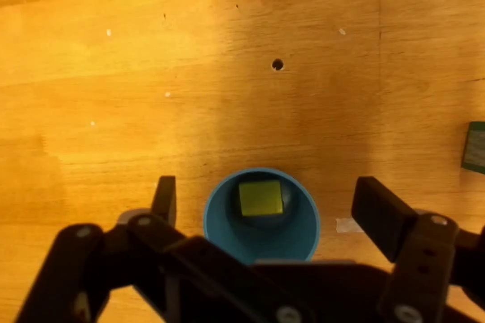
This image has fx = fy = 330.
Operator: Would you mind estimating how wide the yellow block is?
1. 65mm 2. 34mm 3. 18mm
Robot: 2.
